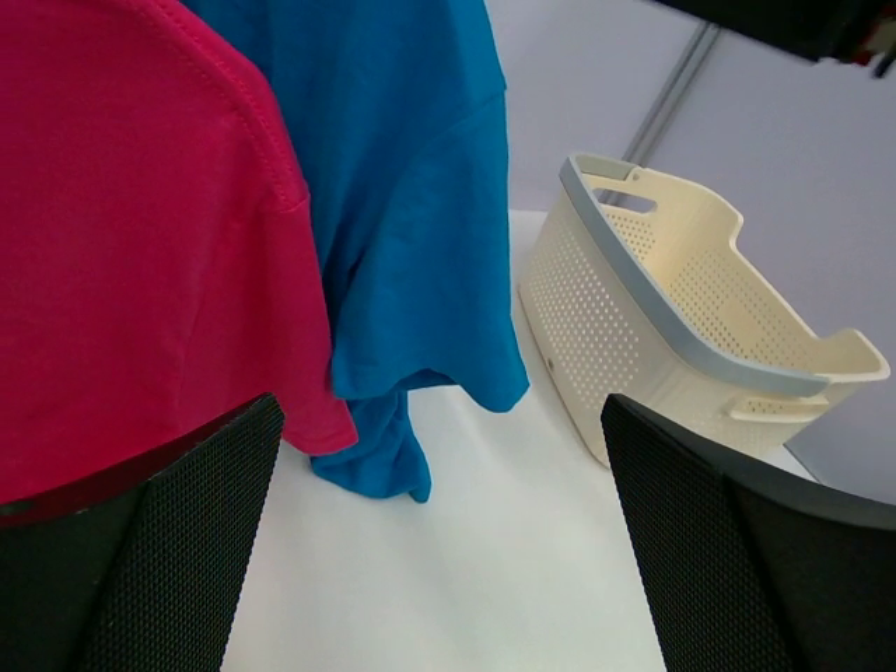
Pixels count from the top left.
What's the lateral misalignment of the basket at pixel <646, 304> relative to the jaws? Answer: It's 7.0 inches right.
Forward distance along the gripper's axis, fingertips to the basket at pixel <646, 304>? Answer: 10.4 inches along the approach axis.
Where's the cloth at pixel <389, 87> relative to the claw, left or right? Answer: Going by the photo, left.
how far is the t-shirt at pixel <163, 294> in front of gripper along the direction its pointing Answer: Estimated 4.1 inches.
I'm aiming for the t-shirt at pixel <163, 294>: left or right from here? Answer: For the t-shirt at pixel <163, 294>, it's left.
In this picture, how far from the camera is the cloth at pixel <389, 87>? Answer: It's about 9.8 inches away.
